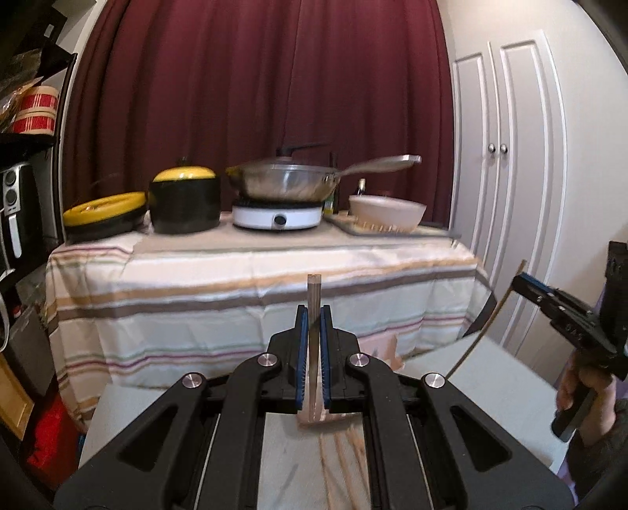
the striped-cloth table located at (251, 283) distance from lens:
18.2 in.
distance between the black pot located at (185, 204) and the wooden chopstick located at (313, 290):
21.8 in.
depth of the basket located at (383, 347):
15.7 in.
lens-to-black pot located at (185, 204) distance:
21.1 in.
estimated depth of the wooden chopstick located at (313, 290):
4.4 in.
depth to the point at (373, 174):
40.0 in.
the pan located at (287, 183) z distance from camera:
20.9 in.
